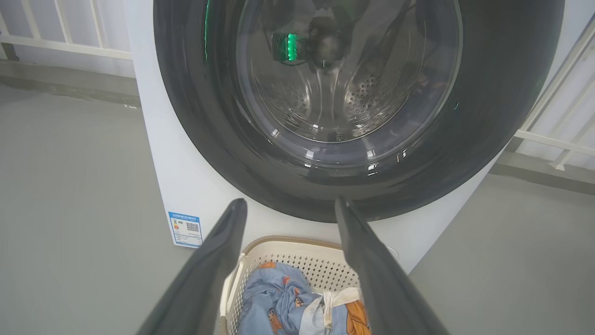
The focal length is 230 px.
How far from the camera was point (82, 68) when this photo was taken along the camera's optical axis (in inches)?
49.91

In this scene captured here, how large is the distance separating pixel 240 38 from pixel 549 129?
1825mm

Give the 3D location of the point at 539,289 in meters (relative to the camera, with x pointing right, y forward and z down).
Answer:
(0.744, 0.661, 0.336)

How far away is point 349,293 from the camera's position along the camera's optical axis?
17.22 inches

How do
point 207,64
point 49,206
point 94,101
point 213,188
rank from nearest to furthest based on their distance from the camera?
point 207,64 < point 213,188 < point 49,206 < point 94,101

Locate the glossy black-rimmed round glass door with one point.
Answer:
(492, 93)

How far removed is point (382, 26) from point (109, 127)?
1.204 m

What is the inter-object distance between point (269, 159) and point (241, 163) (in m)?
0.046

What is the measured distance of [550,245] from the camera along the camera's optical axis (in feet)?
2.752

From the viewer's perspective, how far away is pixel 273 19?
0.306 metres

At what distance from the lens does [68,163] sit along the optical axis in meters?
0.774

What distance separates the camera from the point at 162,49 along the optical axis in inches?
11.37

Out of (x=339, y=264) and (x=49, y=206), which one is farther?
(x=49, y=206)

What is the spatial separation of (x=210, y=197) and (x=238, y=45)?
0.284 m

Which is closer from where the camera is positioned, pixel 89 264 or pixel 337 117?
pixel 337 117

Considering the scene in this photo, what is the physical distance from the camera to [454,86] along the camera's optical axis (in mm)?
301

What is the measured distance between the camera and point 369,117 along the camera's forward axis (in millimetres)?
390

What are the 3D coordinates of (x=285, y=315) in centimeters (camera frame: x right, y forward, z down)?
(-2.5, 44.1, 26.3)
